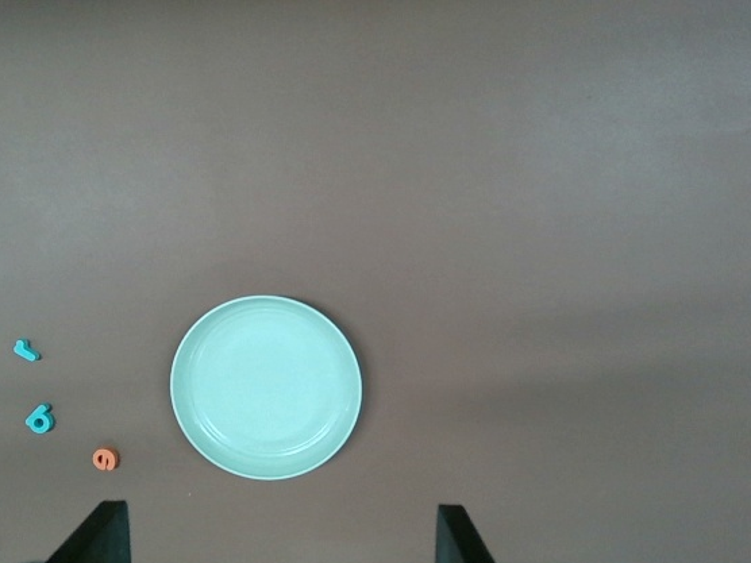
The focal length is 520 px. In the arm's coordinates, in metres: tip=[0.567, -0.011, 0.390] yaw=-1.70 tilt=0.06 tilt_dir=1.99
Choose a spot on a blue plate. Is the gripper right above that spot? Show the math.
Blue plate: at (266, 374)
Going straight down, the gripper lands at: (328, 330)
Gap right in the picture ≈ -0.067 m
Gap up in the picture ≈ -0.051 m
Picture right, in the arm's axes = (cos(yaw), sin(yaw)) = (cos(-1.70), sin(-1.70)) = (-0.129, -0.992)
Picture up, in the arm's axes = (-sin(yaw), cos(yaw)) = (0.992, -0.129)
Move = gap right × picture right + gap up × picture up = -0.067 × (-0.129, -0.992) + (-0.051) × (0.992, -0.129) = (-0.042, 0.073) m
Goal = tip + move = (0.567, -0.011) + (-0.042, 0.073) = (0.525, 0.062) m
Length of the move = √((-0.042)² + 0.073²) = 0.084 m
Lined up (within 0.02 m)? 0.084 ≥ 0.02, so no
